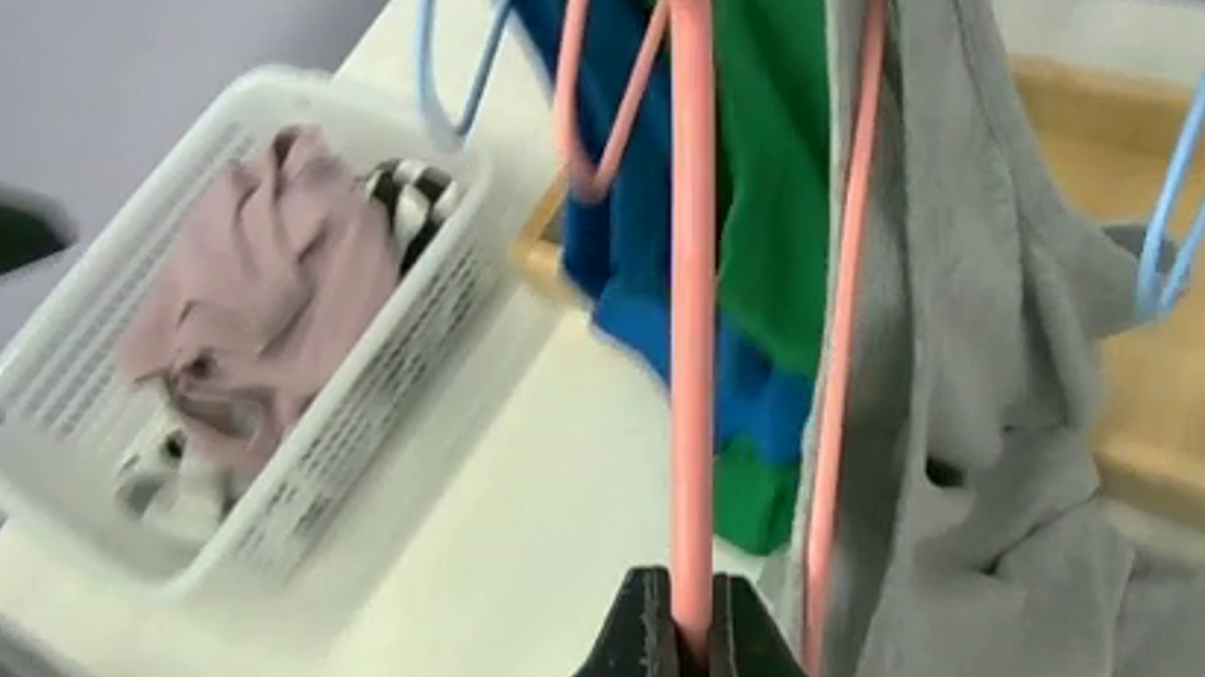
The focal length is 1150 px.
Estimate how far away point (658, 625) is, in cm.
11.9
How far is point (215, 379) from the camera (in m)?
0.70
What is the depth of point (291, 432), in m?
0.70
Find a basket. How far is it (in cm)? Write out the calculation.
Pixel: (42, 470)
Edges: (84, 552), (423, 129)
Span in pixels = sqrt((423 - 84)^2 + (552 - 129)^2) = 542 px
Actual span: about 33.7 cm
Distance from the camera = focal length * actual span / span in pixels = 1150 * 33.7 / 542 = 71.5 cm
